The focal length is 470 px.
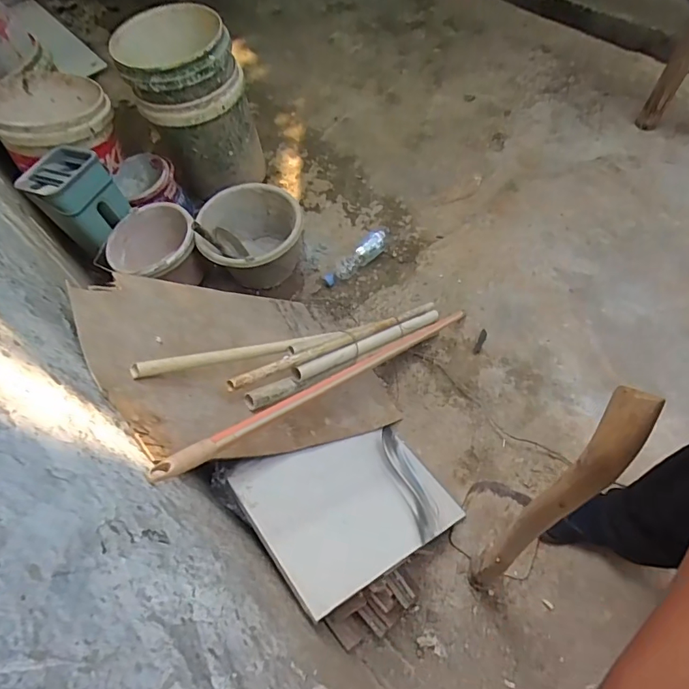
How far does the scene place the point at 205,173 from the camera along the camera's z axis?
5.171ft

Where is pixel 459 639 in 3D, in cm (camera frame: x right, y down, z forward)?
(23.7, 60.0, 95.3)

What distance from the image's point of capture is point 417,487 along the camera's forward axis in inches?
40.55

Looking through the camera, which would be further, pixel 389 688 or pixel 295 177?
pixel 295 177

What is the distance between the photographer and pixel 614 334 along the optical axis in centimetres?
124.6

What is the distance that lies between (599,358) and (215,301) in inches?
39.00

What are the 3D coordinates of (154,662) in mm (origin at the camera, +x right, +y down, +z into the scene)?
(-113, 190, 295)

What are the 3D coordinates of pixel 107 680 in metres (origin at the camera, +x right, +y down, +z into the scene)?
(-0.118, 0.169, 0.250)

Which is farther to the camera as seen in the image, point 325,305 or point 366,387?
point 325,305

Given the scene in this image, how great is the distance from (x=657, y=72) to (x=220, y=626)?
7.941 feet

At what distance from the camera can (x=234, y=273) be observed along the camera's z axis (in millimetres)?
1430

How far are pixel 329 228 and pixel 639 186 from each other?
108.7 centimetres

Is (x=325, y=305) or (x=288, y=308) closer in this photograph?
(x=288, y=308)

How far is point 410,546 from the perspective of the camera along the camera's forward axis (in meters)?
0.85

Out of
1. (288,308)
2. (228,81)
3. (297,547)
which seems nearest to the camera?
(297,547)

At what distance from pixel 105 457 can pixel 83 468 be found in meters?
0.06

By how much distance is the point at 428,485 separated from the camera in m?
1.07

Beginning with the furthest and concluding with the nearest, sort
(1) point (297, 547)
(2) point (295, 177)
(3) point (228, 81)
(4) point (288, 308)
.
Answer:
(2) point (295, 177)
(3) point (228, 81)
(4) point (288, 308)
(1) point (297, 547)

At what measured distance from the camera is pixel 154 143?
2001mm

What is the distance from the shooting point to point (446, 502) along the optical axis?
1.05 metres

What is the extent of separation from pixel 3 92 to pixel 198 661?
1.82m

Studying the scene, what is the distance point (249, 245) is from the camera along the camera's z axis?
1575 millimetres

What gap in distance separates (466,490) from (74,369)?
2.755 ft
